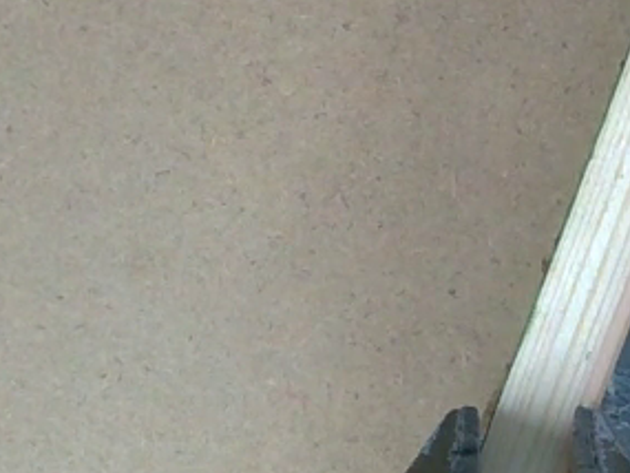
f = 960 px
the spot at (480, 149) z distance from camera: 161 millimetres
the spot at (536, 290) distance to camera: 158 millimetres
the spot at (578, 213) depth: 146 millimetres
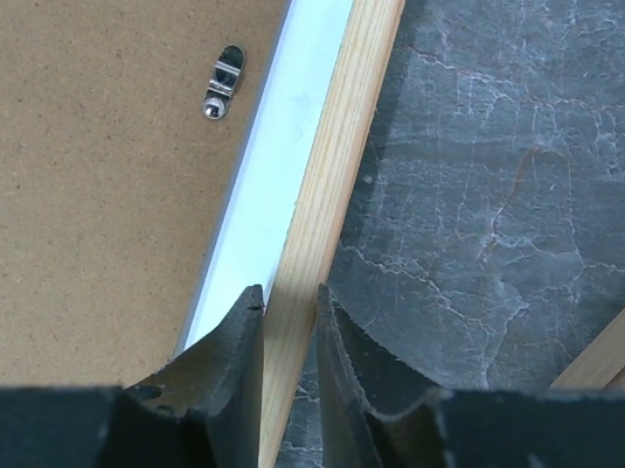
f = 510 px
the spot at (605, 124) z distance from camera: 170 millimetres
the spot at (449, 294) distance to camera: 169 millimetres
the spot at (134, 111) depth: 168 millimetres
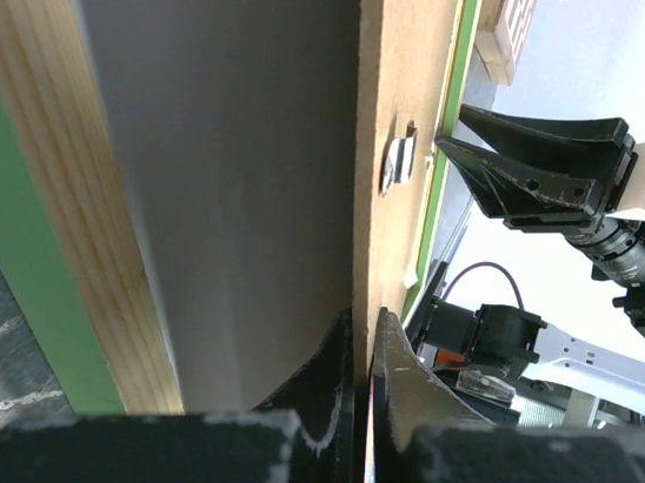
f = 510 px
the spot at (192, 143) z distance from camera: 141 millimetres
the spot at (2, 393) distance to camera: 110 millimetres
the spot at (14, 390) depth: 112 millimetres
